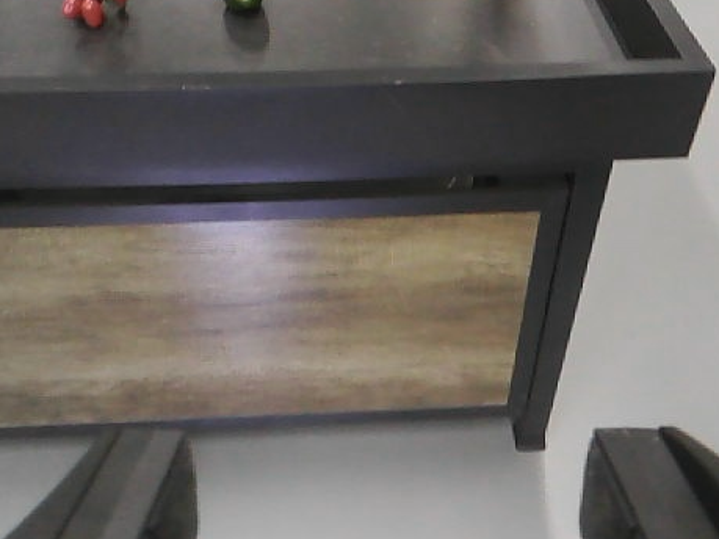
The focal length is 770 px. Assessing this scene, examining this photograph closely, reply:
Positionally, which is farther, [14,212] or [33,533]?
[14,212]

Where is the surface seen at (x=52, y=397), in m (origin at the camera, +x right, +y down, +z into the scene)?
(-0.435, 0.182, 1.119)

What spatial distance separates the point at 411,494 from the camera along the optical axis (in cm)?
119.9

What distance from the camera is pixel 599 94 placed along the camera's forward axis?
714 millimetres

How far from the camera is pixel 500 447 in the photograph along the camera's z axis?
125.2cm

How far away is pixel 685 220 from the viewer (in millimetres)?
1637

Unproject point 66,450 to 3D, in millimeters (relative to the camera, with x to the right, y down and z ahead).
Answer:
(-471, 293, 1270)

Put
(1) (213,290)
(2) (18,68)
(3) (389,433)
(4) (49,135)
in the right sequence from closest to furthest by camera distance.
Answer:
(4) (49,135) → (2) (18,68) → (1) (213,290) → (3) (389,433)

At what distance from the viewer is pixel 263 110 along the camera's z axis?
0.72 m

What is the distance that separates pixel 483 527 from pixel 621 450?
1109mm

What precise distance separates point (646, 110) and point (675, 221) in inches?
39.18

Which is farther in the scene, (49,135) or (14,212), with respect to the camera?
(14,212)

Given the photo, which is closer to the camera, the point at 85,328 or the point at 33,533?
the point at 33,533

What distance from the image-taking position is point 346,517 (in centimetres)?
117.5

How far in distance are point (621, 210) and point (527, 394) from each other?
2.242ft

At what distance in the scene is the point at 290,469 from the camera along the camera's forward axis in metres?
1.24

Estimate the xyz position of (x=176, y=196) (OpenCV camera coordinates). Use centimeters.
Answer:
(-20.6, -8.2, 88.0)

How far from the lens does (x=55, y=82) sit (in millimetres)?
712

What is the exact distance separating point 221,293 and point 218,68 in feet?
0.93

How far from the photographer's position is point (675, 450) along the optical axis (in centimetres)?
11.5

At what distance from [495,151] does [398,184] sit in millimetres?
162

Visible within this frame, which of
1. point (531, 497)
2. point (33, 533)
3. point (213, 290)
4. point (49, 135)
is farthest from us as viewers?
point (531, 497)

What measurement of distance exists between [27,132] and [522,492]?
868 millimetres
